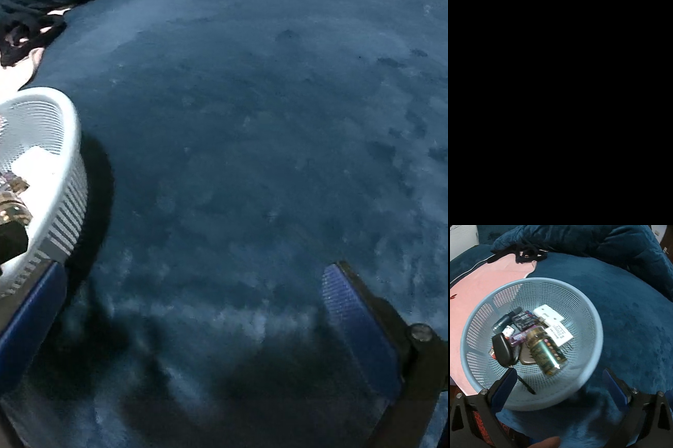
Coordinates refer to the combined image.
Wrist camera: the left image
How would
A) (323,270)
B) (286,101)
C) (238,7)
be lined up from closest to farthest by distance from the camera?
1. (323,270)
2. (286,101)
3. (238,7)

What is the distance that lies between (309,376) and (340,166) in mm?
153

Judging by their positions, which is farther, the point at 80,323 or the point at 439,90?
the point at 439,90

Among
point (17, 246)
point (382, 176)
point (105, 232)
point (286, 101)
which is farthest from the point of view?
point (286, 101)

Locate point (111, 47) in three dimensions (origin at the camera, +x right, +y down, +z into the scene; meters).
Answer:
(-0.167, -0.266, 0.404)

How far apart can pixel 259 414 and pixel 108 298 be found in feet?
0.44

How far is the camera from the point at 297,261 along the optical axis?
20.7 cm

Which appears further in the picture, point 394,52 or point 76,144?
point 394,52

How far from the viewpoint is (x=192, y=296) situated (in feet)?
0.69

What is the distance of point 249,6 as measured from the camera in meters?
0.38

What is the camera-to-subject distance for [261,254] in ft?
0.71

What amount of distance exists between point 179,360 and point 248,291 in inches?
2.52

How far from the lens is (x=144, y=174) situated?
26.8cm

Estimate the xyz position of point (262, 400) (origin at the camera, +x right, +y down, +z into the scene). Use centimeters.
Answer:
(2.5, 10.8, 17.1)

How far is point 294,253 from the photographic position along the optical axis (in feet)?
0.69

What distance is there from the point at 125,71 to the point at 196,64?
9.8 centimetres

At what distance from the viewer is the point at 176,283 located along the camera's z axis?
0.712 feet

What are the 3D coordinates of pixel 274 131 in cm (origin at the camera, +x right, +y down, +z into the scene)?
(4.4, -7.9, 26.2)

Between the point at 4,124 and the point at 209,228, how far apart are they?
0.882ft

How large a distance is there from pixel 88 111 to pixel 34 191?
133 millimetres

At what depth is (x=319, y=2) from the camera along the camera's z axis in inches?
13.85

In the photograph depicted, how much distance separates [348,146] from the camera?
23.9cm

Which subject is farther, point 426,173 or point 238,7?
point 238,7
